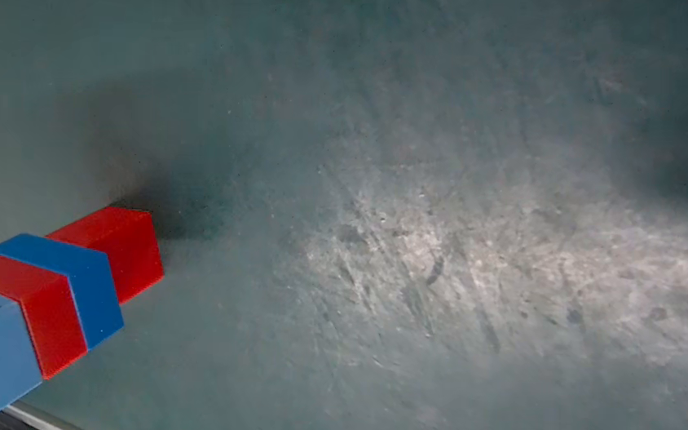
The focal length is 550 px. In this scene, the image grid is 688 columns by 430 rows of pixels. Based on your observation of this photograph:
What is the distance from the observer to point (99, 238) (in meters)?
0.218

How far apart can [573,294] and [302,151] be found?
0.088 meters

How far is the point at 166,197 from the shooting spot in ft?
0.756

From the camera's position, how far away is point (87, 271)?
192 mm

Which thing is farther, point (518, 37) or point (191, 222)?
point (191, 222)

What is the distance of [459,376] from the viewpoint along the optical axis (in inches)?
7.56

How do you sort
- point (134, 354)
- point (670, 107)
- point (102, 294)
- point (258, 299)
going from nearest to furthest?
point (670, 107) → point (102, 294) → point (258, 299) → point (134, 354)

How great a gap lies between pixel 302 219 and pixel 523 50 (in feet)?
0.278

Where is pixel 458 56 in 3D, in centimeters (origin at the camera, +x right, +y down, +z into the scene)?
(2.8, -3.9, 16.0)

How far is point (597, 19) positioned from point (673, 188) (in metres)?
0.041

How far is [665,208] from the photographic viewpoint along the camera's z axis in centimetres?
15.2

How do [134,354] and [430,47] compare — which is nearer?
[430,47]

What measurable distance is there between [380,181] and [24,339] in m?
0.134

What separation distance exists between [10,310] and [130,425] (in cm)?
16.6

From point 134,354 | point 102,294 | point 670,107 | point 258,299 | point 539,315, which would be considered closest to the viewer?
point 670,107

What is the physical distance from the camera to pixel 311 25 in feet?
0.576

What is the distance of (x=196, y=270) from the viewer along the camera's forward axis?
237mm

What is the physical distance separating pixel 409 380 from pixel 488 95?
9.4 cm

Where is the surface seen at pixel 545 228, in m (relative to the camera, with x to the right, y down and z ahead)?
(0.051, 0.004, 0.165)

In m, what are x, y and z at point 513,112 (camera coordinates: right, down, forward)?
(0.041, -0.025, 0.159)

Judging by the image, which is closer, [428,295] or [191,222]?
[428,295]

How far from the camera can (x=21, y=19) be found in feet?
0.785

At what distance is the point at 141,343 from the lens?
0.905 ft
